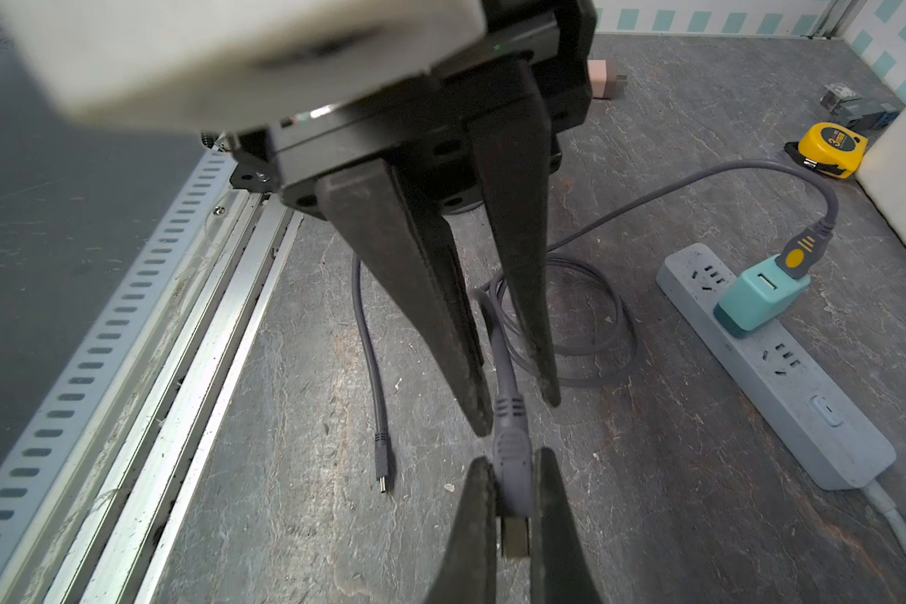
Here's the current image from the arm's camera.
To find the teal charger in a copy of this photo flipped top-to-bottom, should you look on the left or right?
right
If the image were rotated a full 360 degrees, which side would the power strip be on, right or left?
right
If this photo were flipped top to bottom, which half would the teal charger appear in, left or right?
right
If this image were displayed mirrored, would the power strip show up on the right or left half?
left
